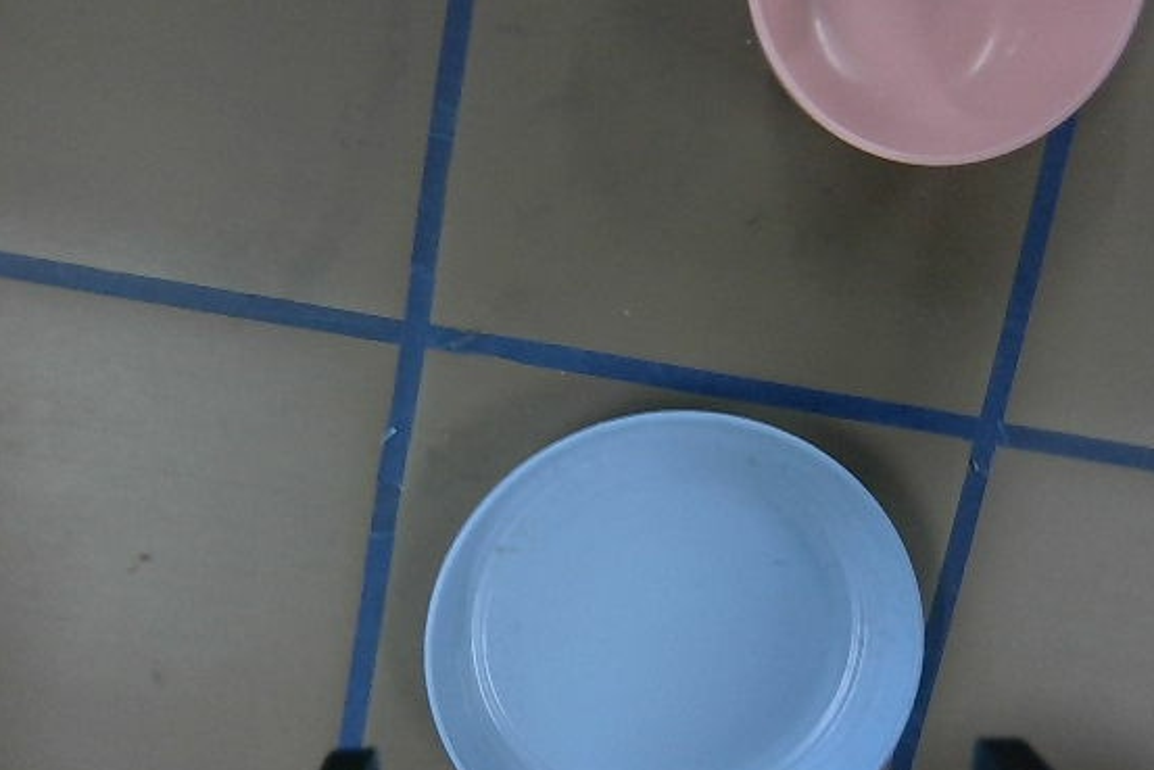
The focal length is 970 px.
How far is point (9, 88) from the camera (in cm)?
36.6
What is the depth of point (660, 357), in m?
0.39
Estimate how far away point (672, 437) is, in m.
0.39
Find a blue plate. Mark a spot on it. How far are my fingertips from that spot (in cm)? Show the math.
Where the fingertips would meet: pixel (670, 766), depth ≈ 16.0 cm
Blue plate: pixel (672, 643), depth ≈ 41.2 cm
Forward = object depth − fingertip depth = 41.2 − 16.0 = 25.2 cm
Right of the fingertips ≈ 2.0 cm
Down from the fingertips ≈ 3.9 cm
Straight-line distance = √(forward² + right² + down²) = √(25.2² + 2.0² + 3.9²) = 25.6 cm
